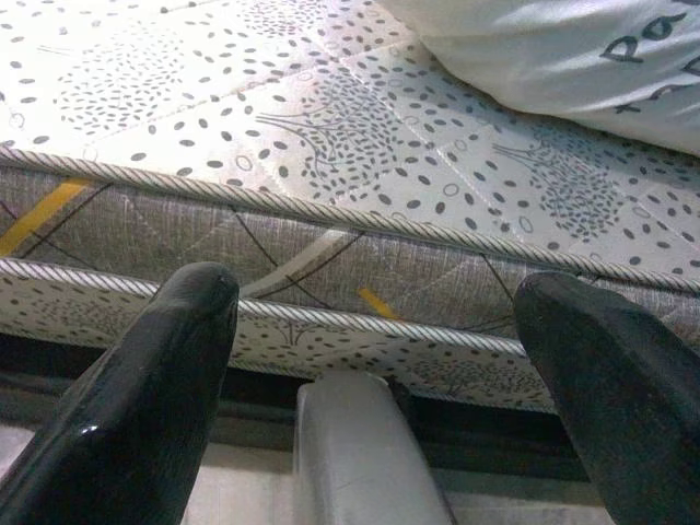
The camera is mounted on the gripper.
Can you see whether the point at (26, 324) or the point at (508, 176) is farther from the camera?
the point at (26, 324)

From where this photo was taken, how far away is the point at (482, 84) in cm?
29.4cm

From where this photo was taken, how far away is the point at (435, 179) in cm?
27.6cm

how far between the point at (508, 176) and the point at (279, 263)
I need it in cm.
15.8cm

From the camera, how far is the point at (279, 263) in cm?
25.6cm

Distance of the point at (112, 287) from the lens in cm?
26.7cm

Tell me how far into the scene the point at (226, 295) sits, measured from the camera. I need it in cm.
8.8cm

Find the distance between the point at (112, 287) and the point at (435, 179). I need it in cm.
20.9cm

